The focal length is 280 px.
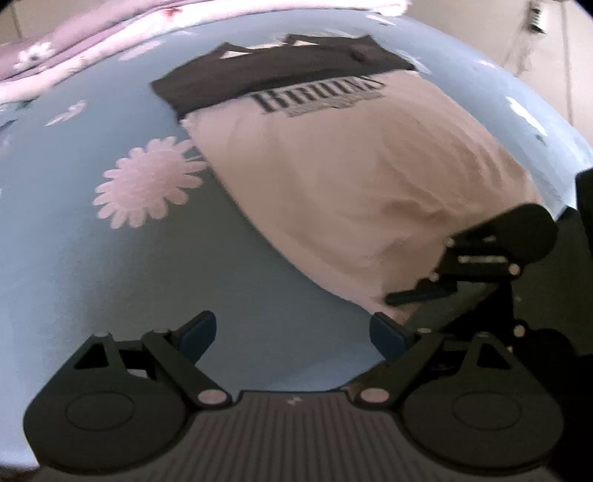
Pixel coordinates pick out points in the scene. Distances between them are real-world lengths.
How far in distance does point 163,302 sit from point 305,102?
0.319 meters

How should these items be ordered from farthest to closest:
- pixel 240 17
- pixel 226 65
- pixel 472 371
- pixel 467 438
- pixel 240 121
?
pixel 240 17 → pixel 226 65 → pixel 240 121 → pixel 472 371 → pixel 467 438

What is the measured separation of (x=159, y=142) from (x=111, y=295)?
21.2 centimetres

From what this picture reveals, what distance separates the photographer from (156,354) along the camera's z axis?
82 millimetres

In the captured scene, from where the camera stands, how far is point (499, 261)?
0.450 feet

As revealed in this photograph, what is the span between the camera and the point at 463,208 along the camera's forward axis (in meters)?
0.271

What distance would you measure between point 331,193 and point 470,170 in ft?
0.674

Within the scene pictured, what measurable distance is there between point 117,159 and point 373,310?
367 mm

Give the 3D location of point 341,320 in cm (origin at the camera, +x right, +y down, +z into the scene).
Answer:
(3.9, 5.6, 21.4)

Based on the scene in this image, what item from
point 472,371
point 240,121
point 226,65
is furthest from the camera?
point 226,65

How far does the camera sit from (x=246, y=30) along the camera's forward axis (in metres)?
0.555

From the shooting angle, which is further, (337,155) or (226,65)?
(226,65)

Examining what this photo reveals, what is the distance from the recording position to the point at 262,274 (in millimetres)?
234

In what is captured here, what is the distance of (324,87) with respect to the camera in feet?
1.248

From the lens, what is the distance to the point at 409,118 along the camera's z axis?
1.146 ft

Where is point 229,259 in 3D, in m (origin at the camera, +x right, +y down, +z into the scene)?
(-0.057, 0.008, 0.241)

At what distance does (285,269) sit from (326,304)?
0.046 metres

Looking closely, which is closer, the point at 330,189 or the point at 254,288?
the point at 254,288

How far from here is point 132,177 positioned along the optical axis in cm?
29.4

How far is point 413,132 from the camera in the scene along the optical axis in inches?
13.10

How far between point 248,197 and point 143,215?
119 mm

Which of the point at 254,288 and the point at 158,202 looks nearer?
the point at 254,288

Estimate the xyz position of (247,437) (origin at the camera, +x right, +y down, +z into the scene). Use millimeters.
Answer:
(-9, 36, 44)
